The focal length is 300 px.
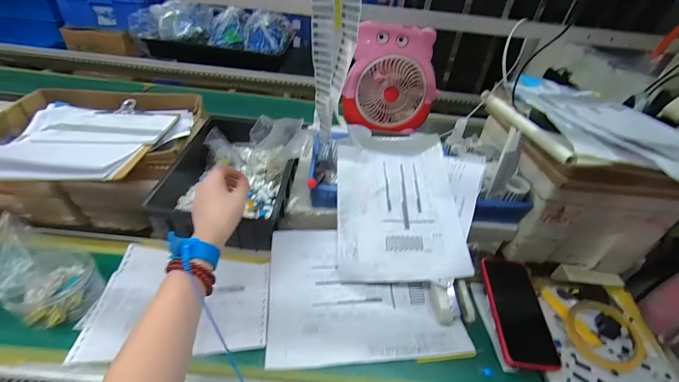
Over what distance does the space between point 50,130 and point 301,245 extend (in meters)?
0.54

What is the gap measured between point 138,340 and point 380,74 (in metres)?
0.72

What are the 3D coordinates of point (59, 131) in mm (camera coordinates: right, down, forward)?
(-539, -114, 586)

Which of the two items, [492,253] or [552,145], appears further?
[492,253]

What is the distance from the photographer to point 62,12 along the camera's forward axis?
1.47m

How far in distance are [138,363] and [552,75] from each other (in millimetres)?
1361

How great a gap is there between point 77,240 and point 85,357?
0.589ft

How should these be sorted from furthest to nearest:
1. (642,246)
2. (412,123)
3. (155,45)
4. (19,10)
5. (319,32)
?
(19,10) → (155,45) → (412,123) → (642,246) → (319,32)

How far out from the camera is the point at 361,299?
1.580ft

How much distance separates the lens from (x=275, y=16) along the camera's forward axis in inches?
49.30

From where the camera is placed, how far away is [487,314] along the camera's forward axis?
482 mm

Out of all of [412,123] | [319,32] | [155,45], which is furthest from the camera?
[155,45]

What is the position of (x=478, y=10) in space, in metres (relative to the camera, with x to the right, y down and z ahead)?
(0.533, -0.692, 1.171)

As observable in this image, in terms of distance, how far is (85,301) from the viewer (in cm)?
44.1

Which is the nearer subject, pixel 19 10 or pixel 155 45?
pixel 155 45

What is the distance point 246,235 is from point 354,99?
47.3 centimetres

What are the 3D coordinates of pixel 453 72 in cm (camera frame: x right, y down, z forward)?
(49.3, -51.1, 131.2)

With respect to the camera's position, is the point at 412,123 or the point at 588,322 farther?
the point at 412,123

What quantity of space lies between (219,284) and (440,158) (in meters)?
0.45

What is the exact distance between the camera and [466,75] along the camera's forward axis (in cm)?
128.7

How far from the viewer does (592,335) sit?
0.46 metres

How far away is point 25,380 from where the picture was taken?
1.213 ft

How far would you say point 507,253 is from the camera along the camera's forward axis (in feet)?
2.04
